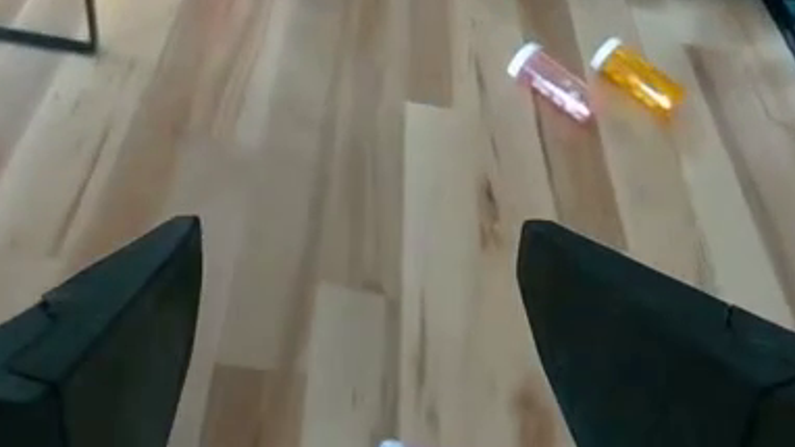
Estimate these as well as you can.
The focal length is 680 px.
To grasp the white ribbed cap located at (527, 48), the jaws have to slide right.
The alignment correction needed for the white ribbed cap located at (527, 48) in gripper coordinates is 0.13 m right and 0.04 m down.
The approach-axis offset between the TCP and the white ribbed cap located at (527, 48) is 0.35 m.
